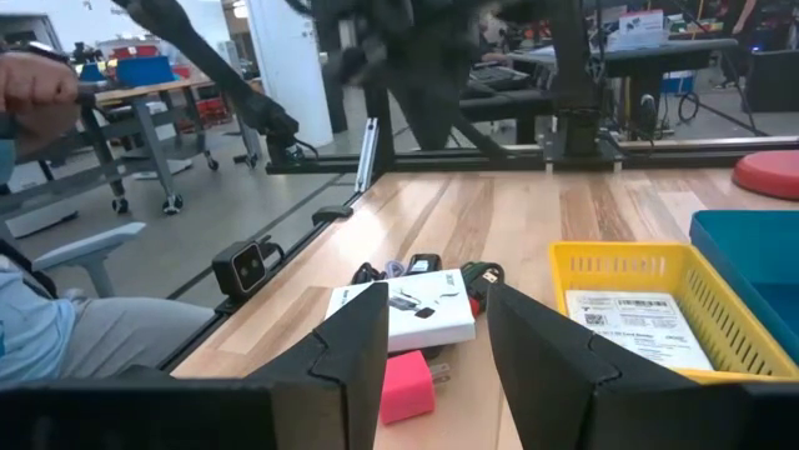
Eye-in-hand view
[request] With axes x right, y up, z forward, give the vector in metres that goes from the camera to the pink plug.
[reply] 0.005, -0.109, 0.266
